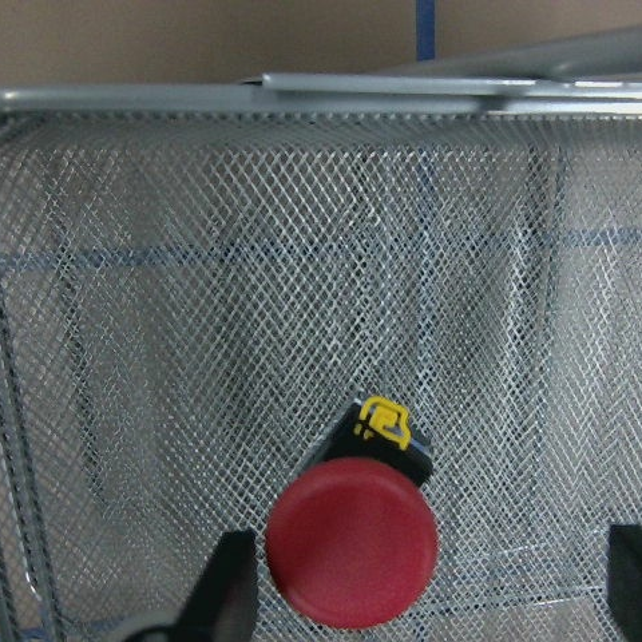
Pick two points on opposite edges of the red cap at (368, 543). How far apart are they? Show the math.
Real size ≈ 4.0 cm
Edge pixels: (266, 543), (436, 543)
Size in the image = 436 - 266 = 170 px
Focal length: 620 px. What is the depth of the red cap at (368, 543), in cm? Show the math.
Depth = focal length × real size / size in the image = 620 × 4.0 / 170 = 14.6 cm
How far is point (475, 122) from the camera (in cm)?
16.1
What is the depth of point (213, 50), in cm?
30.4
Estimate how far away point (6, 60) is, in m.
0.290
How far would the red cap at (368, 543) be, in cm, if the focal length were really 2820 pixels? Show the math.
Depth = focal length × real size / size in the image = 2820 × 4.0 / 170 = 66.4 cm
